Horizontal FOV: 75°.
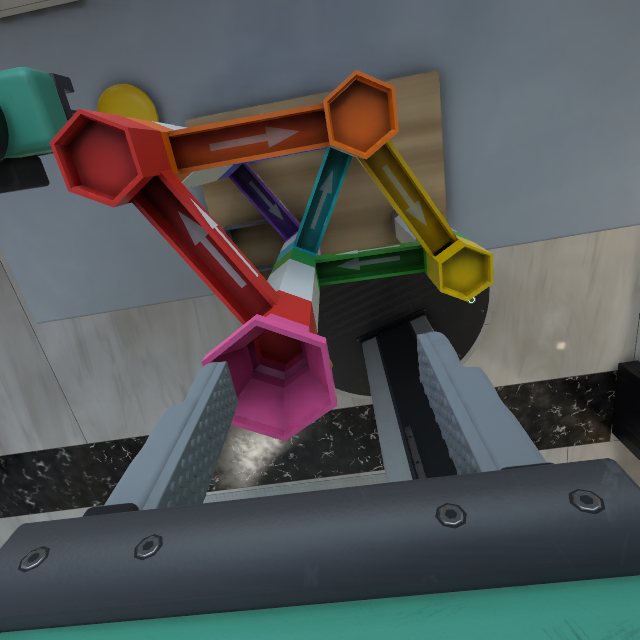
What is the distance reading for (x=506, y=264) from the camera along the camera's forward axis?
128.3 centimetres

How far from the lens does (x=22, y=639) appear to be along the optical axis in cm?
5.8

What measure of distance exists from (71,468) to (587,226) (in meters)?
1.845

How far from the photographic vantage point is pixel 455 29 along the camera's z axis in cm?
45.2

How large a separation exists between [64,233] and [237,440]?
1160 mm

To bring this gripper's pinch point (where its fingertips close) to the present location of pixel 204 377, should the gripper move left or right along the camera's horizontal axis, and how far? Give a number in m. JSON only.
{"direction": "left", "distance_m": 0.044}

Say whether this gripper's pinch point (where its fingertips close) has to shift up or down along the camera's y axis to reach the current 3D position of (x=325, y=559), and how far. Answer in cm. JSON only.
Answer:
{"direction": "down", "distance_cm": 1.6}

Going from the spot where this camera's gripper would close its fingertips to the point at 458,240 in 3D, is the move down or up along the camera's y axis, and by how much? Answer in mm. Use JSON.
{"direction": "up", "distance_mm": 76}

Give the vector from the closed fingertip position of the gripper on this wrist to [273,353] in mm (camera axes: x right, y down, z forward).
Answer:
(-30, 1, 87)

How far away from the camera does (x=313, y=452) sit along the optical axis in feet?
5.153

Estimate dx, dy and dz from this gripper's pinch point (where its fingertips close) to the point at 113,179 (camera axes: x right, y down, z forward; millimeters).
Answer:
(-102, -88, 37)

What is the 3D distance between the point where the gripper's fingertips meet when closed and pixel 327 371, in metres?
0.025

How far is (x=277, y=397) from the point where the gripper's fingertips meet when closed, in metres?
0.062

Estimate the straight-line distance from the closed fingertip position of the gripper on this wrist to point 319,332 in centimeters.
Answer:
92.1

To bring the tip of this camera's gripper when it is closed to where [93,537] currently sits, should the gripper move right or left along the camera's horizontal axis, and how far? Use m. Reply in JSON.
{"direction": "left", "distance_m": 0.042}

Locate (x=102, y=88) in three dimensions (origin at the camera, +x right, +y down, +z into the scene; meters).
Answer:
(-0.252, -0.268, 0.478)

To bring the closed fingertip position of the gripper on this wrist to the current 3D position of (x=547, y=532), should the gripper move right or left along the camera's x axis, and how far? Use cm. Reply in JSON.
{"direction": "right", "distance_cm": 3.2}

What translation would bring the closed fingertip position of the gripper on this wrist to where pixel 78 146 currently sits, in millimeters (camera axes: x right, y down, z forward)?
(-116, -102, 31)

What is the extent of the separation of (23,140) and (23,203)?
0.325 meters

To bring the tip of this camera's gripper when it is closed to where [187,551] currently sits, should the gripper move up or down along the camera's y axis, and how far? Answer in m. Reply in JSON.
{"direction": "down", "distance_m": 0.018}
